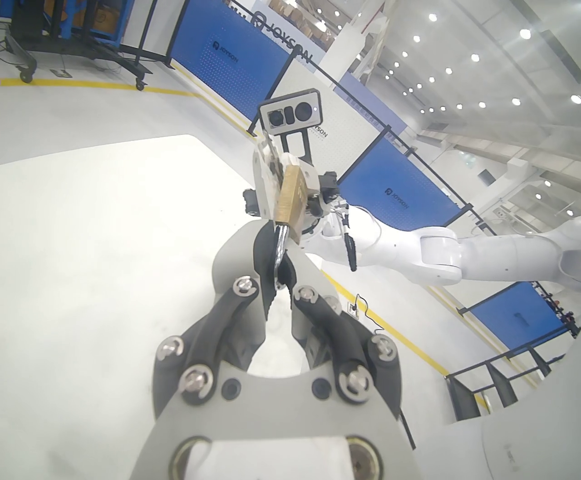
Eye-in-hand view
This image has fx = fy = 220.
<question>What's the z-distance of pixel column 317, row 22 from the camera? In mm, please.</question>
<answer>approx. 4400mm</answer>
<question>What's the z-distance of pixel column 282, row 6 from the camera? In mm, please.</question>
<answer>approx. 3723mm</answer>
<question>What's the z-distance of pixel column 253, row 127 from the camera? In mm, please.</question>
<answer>approx. 3016mm</answer>
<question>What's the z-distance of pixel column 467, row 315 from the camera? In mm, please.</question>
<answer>approx. 3337mm</answer>
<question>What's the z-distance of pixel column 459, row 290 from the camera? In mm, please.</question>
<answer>approx. 3292mm</answer>
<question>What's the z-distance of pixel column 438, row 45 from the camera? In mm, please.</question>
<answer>approx. 3931mm</answer>
